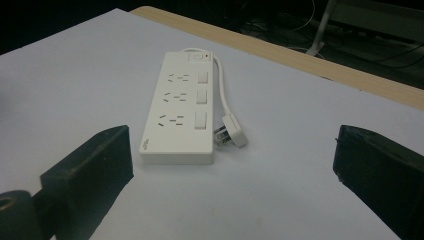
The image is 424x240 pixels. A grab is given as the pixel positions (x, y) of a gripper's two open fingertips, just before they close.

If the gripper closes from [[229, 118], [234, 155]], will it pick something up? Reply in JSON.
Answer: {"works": true}

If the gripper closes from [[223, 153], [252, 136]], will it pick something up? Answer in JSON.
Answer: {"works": true}

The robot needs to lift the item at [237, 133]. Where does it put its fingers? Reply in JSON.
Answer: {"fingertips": [[216, 143], [245, 130]]}

